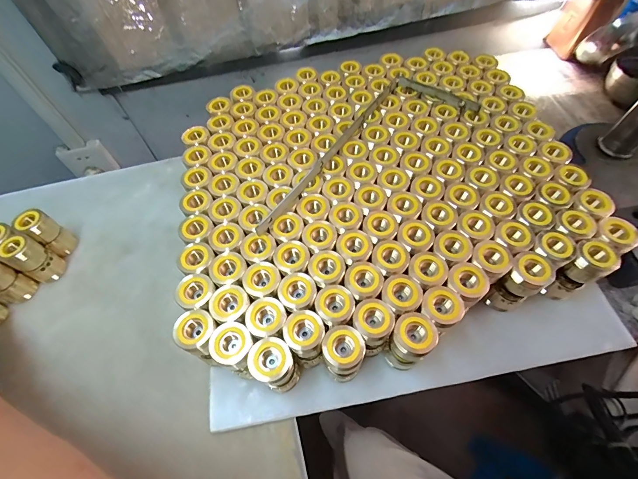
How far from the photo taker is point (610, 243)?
0.35 meters

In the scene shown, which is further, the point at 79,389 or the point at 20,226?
the point at 20,226

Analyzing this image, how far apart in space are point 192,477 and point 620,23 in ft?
3.09

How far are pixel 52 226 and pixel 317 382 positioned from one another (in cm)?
43.4

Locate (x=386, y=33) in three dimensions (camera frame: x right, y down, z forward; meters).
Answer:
(0.131, -0.401, 0.631)

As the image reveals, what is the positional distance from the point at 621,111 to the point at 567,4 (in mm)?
232

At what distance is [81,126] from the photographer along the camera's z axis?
0.65 m

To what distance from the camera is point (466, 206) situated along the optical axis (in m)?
0.39

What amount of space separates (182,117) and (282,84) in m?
0.28

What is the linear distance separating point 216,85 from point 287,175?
338 millimetres

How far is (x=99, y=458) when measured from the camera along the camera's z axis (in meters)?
0.32

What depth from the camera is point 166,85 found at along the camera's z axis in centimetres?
62.2

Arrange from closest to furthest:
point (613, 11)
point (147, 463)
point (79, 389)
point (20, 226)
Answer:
point (147, 463) → point (79, 389) → point (20, 226) → point (613, 11)

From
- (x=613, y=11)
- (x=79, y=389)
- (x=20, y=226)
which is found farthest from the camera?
(x=613, y=11)

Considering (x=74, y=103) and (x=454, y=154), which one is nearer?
(x=454, y=154)

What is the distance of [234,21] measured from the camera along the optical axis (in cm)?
56.9

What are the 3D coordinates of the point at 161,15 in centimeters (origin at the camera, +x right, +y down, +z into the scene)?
(-26.0, -37.1, 53.5)

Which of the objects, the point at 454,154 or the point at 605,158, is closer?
the point at 454,154

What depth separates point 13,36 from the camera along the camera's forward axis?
50.5cm

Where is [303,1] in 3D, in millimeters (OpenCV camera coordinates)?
(-26, -409, 557)

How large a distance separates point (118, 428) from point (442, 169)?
48.5 cm

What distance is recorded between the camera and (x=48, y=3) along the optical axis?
0.48 m

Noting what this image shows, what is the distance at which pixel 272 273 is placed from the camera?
35.5cm
